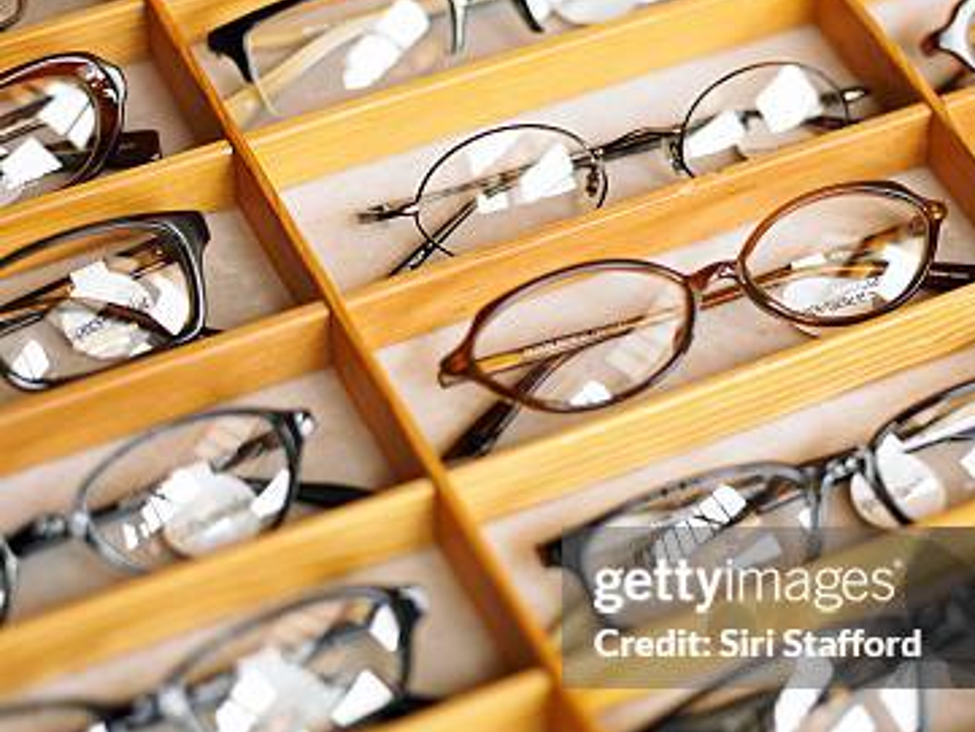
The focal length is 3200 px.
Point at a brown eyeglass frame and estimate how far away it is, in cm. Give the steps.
Location: (698, 298)
Opposite edges: (444, 384), (941, 222)
Size in pixels = √((941 - 444)² + (384 - 222)²) = 523 px
Actual size ≈ 12.3 cm
Distance from the camera = focal length × actual size / size in pixels = 3200 × 12.3 / 523 = 75.3 cm
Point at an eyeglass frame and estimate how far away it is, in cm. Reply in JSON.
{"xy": [949, 649], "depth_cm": 70.1}
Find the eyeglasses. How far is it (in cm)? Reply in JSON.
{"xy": [868, 476], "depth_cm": 72.4}
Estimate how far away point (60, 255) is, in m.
0.751
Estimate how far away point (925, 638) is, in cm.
70.1
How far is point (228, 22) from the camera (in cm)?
79.9
